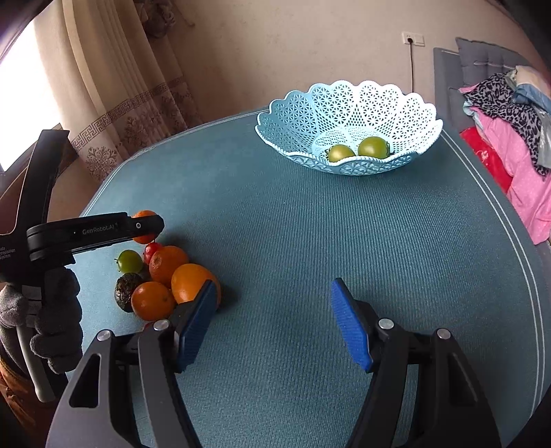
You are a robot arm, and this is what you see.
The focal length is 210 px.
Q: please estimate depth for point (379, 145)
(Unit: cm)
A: 18.1 centimeters
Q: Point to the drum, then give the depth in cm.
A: can't see any drum
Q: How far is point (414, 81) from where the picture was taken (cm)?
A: 96.4 centimeters
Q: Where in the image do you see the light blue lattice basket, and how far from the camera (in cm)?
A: (348, 114), 27.3 centimeters
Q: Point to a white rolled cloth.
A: can't see any white rolled cloth
